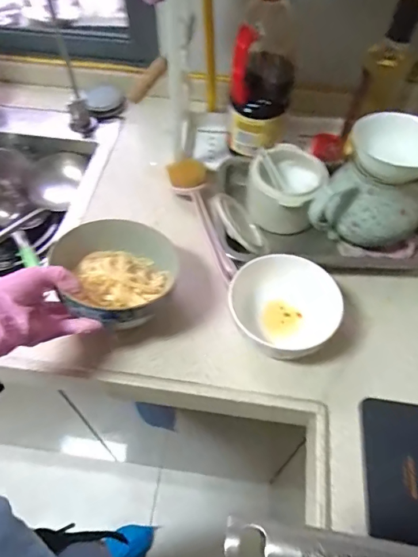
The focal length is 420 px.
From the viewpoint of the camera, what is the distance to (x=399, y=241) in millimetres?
600

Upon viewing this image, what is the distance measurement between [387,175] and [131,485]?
108.0cm

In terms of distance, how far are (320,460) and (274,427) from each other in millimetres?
728

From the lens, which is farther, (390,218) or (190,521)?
(190,521)

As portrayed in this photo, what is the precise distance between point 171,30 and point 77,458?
111.1 centimetres

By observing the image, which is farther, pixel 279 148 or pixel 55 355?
pixel 279 148

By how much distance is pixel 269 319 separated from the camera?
0.548 m

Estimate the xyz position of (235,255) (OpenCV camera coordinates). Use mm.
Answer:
(35, -31, 565)

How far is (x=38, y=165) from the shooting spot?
79.2 cm

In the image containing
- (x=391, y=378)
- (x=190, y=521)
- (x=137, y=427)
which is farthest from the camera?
(x=137, y=427)

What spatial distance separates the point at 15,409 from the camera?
127.9cm

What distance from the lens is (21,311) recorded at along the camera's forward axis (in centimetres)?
40.5

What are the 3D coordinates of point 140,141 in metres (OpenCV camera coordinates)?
(-0.119, -0.238, 0.731)

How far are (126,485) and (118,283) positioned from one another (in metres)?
0.915

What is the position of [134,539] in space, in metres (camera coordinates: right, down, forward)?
(-0.196, 0.685, 1.102)

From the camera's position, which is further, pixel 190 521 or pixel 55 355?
pixel 190 521

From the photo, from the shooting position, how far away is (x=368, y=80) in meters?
0.598

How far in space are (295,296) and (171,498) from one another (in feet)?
2.896

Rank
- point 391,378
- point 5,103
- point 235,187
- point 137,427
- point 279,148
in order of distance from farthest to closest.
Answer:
1. point 137,427
2. point 5,103
3. point 235,187
4. point 279,148
5. point 391,378

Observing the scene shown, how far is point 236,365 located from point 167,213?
0.275 meters

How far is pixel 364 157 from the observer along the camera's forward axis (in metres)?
0.524

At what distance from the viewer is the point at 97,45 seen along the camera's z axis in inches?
33.67

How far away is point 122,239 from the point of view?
21.46 inches
